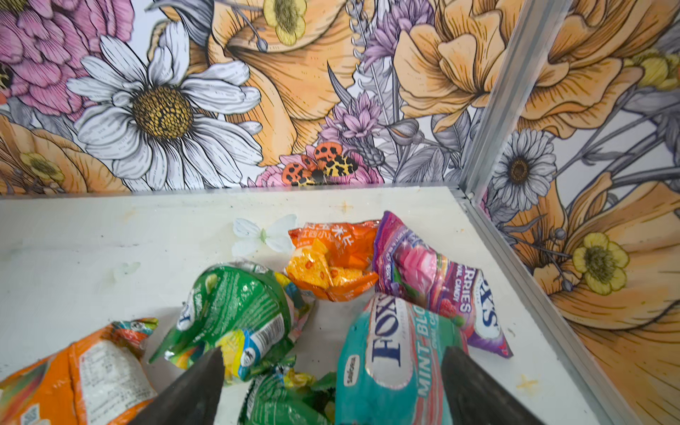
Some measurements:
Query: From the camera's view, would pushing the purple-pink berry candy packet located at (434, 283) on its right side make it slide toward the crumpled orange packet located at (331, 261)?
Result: Yes.
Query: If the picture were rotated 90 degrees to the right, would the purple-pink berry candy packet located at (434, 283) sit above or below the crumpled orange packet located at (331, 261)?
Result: Below.
